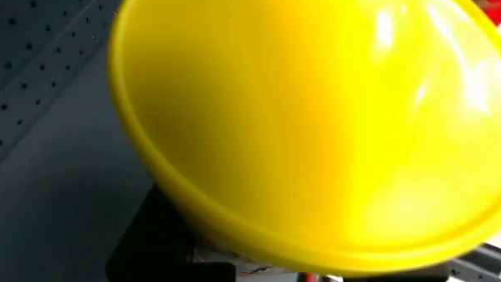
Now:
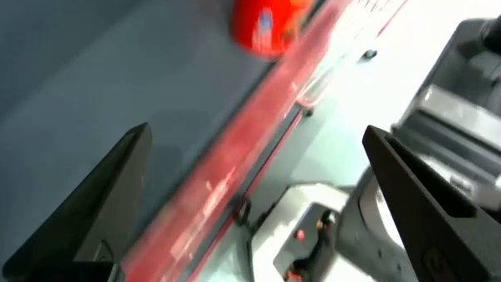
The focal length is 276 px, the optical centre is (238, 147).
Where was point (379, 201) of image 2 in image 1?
out of view
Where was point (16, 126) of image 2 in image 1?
out of view
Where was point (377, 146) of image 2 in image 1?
on the gripper
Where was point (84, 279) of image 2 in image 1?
on the gripper
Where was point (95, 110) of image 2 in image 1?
out of view
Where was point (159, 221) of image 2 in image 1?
out of view
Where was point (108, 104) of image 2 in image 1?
out of view
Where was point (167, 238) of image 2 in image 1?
out of view
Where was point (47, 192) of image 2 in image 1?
out of view
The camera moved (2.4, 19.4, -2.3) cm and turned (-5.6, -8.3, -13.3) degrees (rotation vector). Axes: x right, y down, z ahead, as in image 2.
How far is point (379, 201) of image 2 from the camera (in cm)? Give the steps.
In image 1: out of view, so can't triangulate
Depth by eye ≈ 36.4 cm
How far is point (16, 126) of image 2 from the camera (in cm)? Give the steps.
In image 1: out of view, so can't triangulate
Depth by eye ≈ 21.9 cm
